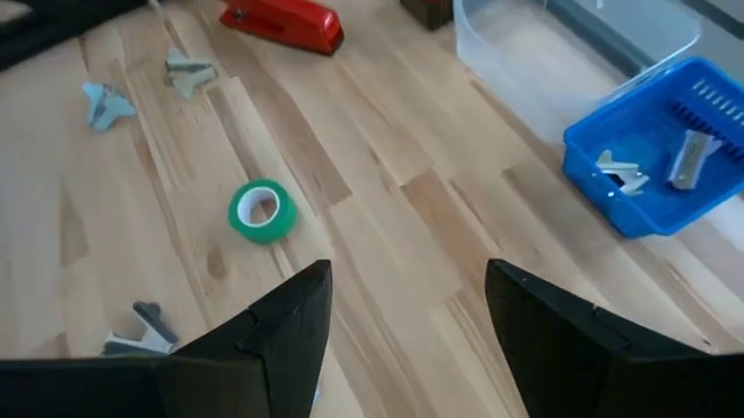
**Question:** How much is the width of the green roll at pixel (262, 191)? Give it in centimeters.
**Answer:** About 6.7 cm.

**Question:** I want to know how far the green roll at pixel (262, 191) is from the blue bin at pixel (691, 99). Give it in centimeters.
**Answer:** About 42.5 cm.

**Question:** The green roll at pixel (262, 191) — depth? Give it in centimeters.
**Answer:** About 38.0 cm.

